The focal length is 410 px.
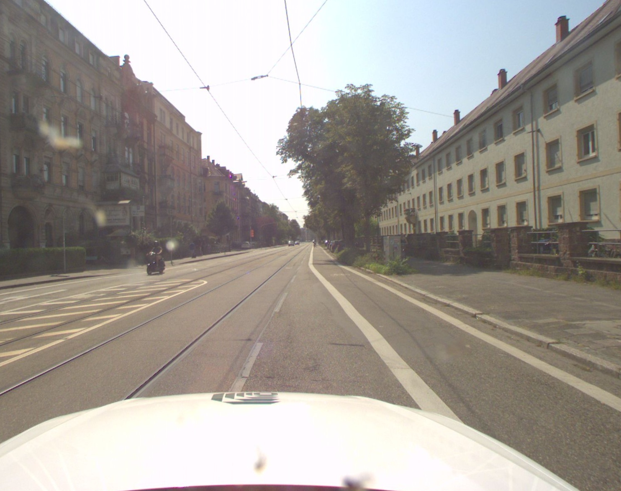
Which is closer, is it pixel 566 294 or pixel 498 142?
pixel 566 294

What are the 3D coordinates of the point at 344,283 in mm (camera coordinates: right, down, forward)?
(964, 1245, 13819)

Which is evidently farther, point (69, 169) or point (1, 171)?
point (69, 169)

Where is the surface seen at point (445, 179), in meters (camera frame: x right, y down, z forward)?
(12.89, -6.52, 43.65)

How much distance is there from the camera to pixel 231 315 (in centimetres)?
845

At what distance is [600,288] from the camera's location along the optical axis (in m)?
11.2

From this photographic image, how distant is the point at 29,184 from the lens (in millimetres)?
24654

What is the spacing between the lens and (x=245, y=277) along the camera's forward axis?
693 inches

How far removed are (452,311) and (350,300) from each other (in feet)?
7.26

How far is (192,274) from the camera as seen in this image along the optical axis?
64.1ft

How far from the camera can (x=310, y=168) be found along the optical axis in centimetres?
3776

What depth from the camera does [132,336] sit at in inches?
250

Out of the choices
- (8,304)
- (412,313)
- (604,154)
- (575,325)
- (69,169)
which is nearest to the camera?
(575,325)

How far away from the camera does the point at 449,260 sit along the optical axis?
23.0 meters

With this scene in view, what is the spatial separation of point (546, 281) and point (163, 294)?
11.1 meters

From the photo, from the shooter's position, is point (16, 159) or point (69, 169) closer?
point (16, 159)

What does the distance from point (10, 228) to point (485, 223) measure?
3557 cm

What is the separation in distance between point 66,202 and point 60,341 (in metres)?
27.8

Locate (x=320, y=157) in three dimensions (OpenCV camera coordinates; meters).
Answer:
(0.45, -6.28, 29.83)

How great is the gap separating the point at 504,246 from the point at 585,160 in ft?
28.0

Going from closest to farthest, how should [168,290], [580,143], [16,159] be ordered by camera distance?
1. [168,290]
2. [580,143]
3. [16,159]

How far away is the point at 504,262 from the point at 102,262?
24.8 m

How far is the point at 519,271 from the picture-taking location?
612 inches
